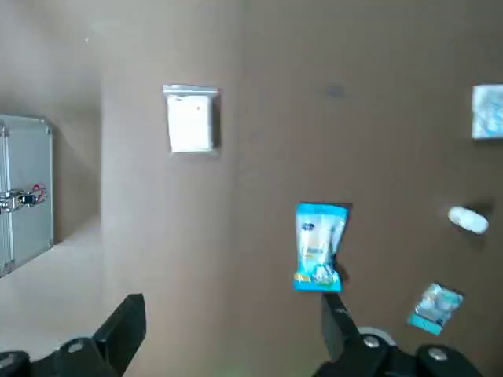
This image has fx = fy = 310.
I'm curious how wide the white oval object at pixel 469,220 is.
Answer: Roughly 3.4 cm.
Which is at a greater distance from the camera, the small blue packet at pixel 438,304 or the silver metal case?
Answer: The small blue packet.
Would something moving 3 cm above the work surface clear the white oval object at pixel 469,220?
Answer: No.
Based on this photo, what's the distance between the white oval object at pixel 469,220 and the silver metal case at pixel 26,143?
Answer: Roughly 76.1 cm.
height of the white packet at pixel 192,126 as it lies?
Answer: Roughly 2.3 cm.
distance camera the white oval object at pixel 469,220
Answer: Roughly 53.0 cm.
